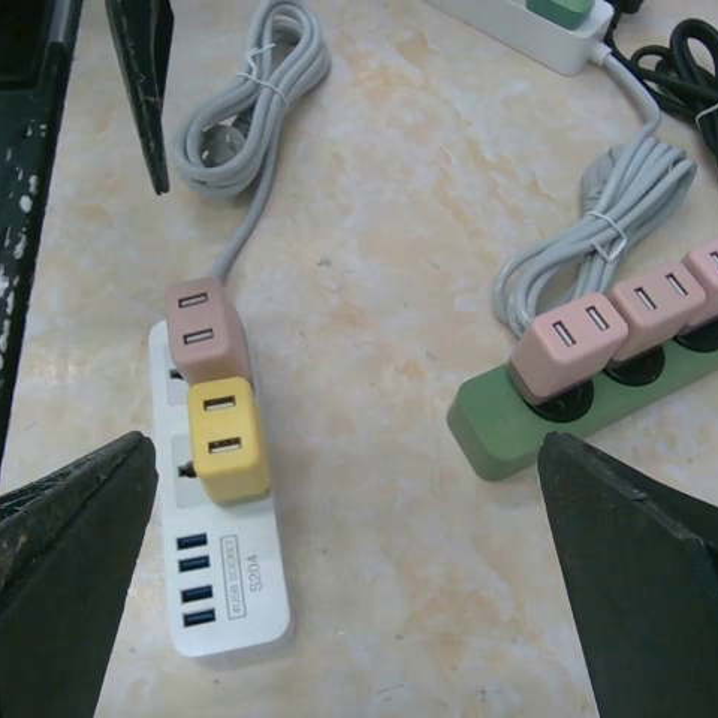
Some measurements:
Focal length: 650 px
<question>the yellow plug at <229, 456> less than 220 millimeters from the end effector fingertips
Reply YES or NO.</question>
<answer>YES</answer>
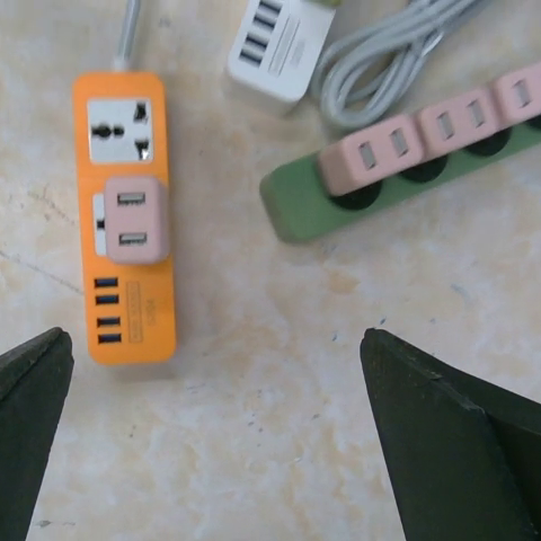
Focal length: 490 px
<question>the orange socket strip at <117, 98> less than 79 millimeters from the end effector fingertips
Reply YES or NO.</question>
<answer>NO</answer>
